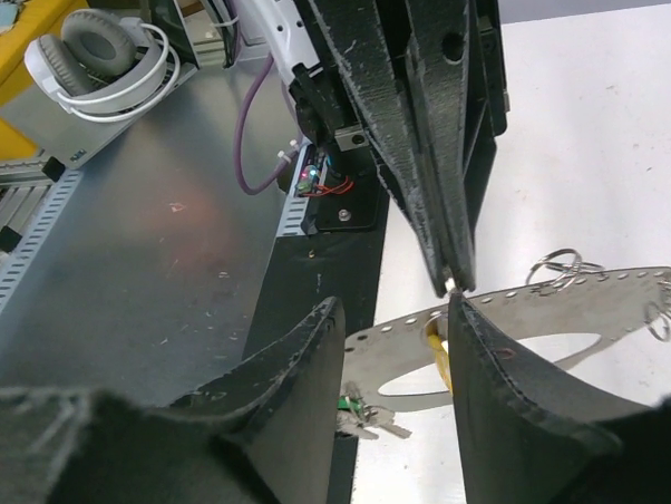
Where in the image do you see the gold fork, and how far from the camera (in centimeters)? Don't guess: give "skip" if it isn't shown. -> skip
Ignore everything else; how wide is the headset? Don't guess: give "skip" if it isn't shown. -> 18.3 cm
